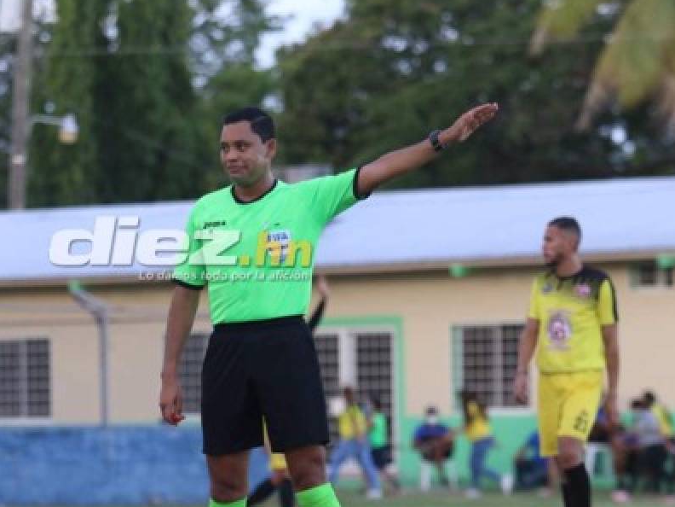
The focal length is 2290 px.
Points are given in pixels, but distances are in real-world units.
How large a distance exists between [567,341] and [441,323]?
20.3m

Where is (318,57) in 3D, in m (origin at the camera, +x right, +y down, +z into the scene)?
(-0.47, -4.78, 56.12)

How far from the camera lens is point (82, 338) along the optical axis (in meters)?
36.2

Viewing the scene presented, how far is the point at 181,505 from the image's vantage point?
27276 millimetres

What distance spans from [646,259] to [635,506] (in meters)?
5.66

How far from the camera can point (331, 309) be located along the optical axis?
34.9m

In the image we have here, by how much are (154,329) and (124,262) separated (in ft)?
79.8

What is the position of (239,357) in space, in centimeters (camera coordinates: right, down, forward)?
(-41, 43, 951)

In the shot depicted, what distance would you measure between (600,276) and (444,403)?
67.0 feet

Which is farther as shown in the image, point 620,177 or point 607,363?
point 620,177

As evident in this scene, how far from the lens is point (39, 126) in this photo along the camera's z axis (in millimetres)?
53713

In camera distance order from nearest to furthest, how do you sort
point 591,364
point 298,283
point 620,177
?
point 298,283 → point 591,364 → point 620,177

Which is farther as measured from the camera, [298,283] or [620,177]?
[620,177]

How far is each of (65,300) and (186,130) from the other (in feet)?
68.0

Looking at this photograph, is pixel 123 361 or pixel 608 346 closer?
pixel 608 346

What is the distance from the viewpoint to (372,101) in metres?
54.8

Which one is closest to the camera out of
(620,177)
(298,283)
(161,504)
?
(298,283)

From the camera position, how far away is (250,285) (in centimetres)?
949

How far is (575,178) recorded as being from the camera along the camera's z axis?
5541cm

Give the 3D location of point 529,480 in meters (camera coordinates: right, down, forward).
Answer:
(2.73, 3.22, 32.68)

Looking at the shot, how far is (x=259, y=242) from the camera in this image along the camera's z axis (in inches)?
374

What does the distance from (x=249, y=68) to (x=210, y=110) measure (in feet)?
11.6

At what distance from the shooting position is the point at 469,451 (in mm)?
33471
